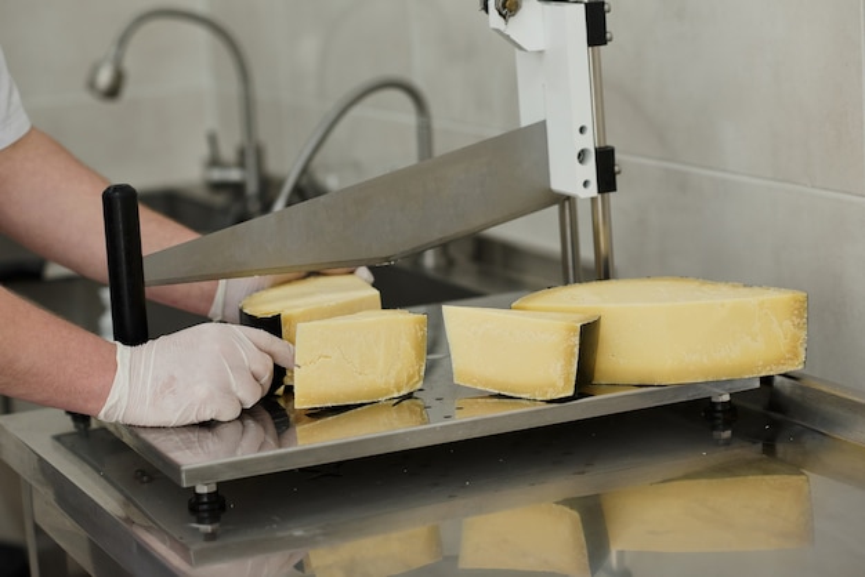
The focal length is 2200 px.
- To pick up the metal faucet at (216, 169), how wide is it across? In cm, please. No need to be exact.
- I'd estimate 20 centimetres.
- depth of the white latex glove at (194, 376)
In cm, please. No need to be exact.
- Its depth is about 167 centimetres.
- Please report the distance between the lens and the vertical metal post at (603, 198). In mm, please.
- Maybe 1867 millimetres.
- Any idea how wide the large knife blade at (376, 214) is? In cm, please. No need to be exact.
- I'd say 7 centimetres.
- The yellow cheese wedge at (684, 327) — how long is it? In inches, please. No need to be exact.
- 9 inches or so.
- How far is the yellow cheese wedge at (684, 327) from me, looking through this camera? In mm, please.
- Maybe 1676 millimetres.
